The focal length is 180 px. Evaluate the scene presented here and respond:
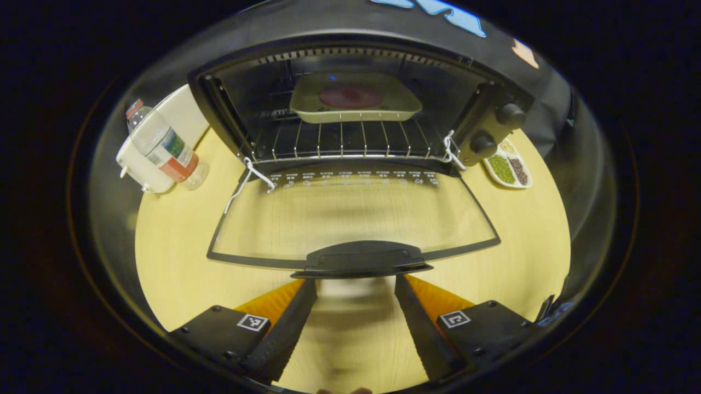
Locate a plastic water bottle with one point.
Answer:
[161,145]

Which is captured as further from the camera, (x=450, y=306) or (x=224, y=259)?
(x=224, y=259)

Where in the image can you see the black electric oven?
(495, 117)

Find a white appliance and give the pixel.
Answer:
(175, 112)

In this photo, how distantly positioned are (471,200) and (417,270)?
0.554 ft

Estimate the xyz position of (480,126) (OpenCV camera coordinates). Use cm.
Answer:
(14.9, -9.8, 14.2)

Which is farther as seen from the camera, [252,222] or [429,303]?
[252,222]

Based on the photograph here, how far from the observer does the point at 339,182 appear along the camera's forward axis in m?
0.218

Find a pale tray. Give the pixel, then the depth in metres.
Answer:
(355, 101), 0.185 metres

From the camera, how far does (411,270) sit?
0.112 metres

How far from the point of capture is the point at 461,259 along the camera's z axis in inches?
6.69

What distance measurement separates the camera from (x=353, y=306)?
0.148 m

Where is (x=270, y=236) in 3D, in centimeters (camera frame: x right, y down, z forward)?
(-9.1, 4.5, 17.9)

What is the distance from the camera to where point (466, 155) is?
7.52 inches

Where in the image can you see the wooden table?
[175,257]

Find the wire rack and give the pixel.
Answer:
(339,142)

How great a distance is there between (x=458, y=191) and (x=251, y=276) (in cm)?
29.3

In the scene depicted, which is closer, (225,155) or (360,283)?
(360,283)

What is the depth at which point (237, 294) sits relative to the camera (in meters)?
0.143

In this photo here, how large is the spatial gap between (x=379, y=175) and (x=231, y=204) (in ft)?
0.673

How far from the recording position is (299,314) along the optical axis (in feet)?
0.299

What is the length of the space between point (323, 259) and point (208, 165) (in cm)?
28.6

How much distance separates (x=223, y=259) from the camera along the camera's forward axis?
0.157 meters
